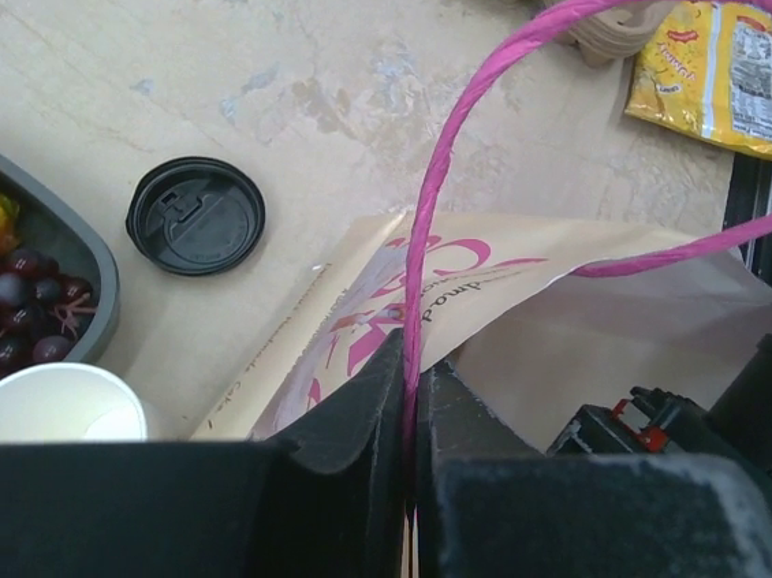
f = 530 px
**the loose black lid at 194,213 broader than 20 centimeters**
No.

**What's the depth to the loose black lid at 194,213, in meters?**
0.396

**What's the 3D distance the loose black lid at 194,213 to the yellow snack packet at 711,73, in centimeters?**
50.0

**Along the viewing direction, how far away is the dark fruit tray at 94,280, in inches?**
14.1

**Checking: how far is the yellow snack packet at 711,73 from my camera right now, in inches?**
21.0

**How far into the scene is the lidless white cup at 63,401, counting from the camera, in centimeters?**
27.2

